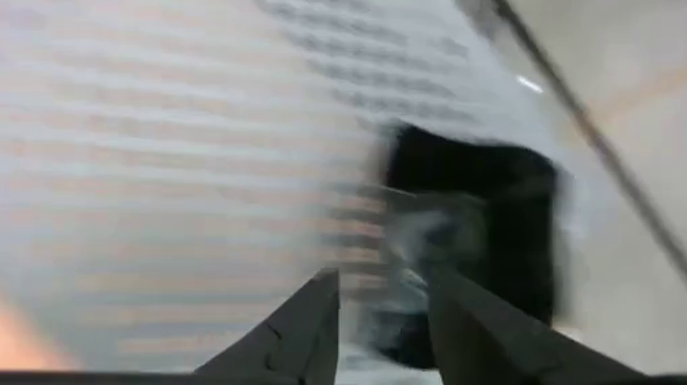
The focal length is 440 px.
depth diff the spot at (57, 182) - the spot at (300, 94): -3.9 cm
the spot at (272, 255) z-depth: 17.4 cm
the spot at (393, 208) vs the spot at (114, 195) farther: the spot at (393, 208)
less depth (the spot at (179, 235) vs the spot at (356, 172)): the spot at (179, 235)
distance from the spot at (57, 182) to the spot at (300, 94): 9.8 cm
